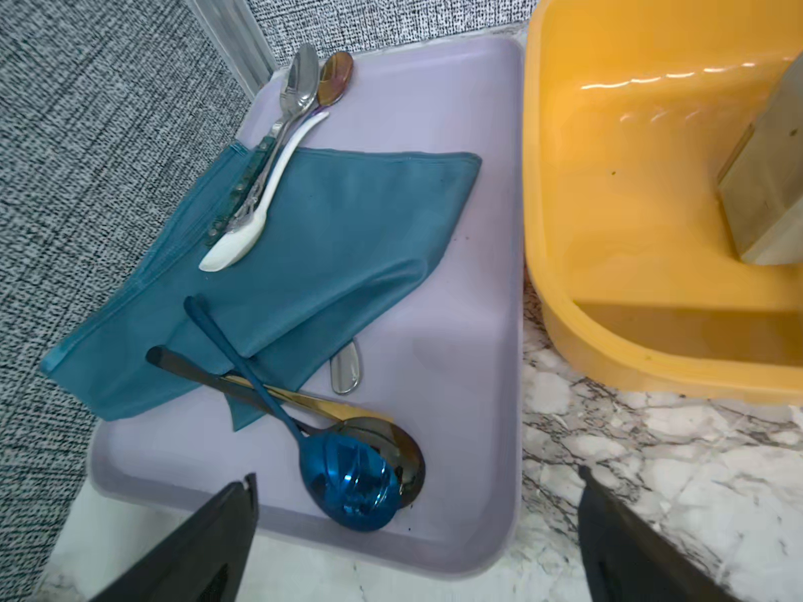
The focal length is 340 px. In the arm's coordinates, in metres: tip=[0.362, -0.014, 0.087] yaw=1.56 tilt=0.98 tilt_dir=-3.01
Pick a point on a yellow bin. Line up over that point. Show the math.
Yellow bin: at (652, 78)
Going straight down, the gripper lands at: (444, 498)
Gap right in the image ≈ 0.165 m
Gap up in the image ≈ 0.246 m
Image right, in the arm's axes = (cos(yaw), sin(yaw)) = (cos(1.56), sin(1.56)) = (0.011, 1.000)
Image up, in the arm's axes = (-sin(yaw), cos(yaw)) = (-1.000, 0.011)
Move = gap right × image right + gap up × image up = 0.165 × (0.011, 1.000) + 0.246 × (-1.000, 0.011) = (-0.244, 0.168) m
New position = tip + move = (0.362, -0.014) + (-0.244, 0.168) = (0.118, 0.154) m
Length of the move = √((-0.244)² + 0.168²) = 0.296 m
Already lined up (within 0.02 m)? 0.296 ≥ 0.02, so no
